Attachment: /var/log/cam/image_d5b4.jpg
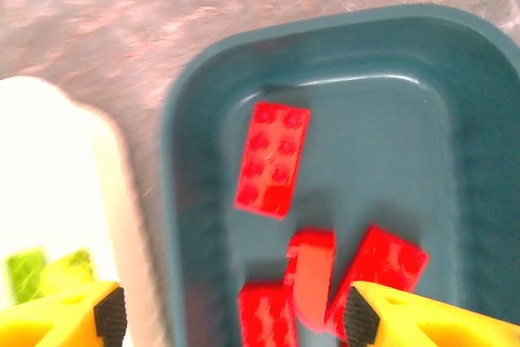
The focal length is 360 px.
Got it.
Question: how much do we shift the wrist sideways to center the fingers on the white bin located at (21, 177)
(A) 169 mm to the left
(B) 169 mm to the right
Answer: A

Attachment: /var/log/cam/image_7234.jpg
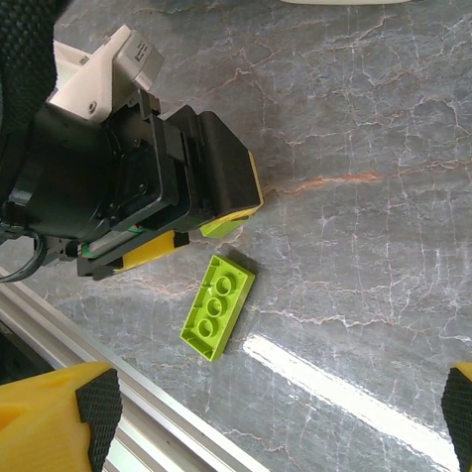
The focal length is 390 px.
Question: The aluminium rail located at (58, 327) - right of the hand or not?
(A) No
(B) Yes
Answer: A

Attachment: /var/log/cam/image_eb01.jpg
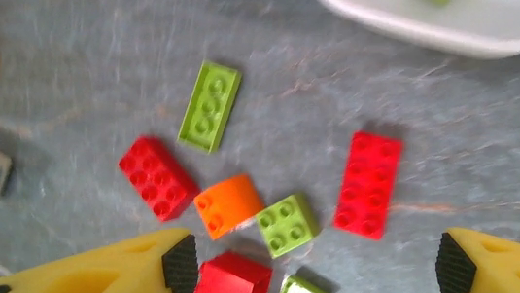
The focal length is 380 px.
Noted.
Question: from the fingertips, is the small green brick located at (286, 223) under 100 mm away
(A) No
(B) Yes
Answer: A

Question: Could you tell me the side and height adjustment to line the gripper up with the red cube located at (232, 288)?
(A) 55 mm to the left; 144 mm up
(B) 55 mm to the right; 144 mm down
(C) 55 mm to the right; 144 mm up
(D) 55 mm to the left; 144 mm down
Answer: D

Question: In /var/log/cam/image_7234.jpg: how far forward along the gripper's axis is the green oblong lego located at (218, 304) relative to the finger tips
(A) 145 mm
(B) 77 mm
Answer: A

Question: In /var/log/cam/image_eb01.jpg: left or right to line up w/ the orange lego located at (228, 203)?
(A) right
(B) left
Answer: B

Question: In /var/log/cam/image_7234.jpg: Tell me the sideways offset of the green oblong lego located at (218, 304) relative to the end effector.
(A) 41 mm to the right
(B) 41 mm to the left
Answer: B

